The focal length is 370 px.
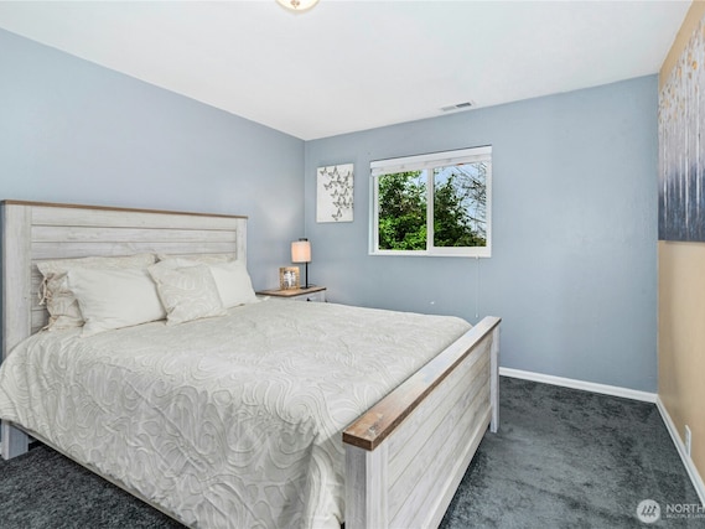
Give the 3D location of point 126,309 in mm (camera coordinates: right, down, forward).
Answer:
(-1306, 259, 2145)

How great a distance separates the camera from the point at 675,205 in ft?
6.99

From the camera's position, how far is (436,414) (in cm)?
150

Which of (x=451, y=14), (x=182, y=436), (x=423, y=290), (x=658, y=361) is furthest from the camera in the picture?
(x=423, y=290)

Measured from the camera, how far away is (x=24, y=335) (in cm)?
214

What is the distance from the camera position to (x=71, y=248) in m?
2.38

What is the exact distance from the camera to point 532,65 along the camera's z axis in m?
2.59

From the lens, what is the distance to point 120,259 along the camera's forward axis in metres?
2.52

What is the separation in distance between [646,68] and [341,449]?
3.29 m

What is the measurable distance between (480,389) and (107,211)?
8.86 ft

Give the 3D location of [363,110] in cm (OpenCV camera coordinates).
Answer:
(11, -145, 349)

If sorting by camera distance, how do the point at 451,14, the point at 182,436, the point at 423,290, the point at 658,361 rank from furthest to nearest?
the point at 423,290, the point at 658,361, the point at 451,14, the point at 182,436

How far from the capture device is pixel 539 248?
320 centimetres

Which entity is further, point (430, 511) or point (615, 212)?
point (615, 212)

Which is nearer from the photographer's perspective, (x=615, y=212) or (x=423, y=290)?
(x=615, y=212)

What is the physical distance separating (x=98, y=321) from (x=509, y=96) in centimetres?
342

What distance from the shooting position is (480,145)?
136 inches

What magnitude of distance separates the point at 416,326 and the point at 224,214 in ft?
7.28

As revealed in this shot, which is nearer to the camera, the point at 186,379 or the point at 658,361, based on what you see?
the point at 186,379

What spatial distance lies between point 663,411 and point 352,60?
322 cm

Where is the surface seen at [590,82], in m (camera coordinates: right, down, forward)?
(1.85, -1.42, 2.87)

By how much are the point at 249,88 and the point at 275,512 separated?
115 inches

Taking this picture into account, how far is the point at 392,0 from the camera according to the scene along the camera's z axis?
190cm
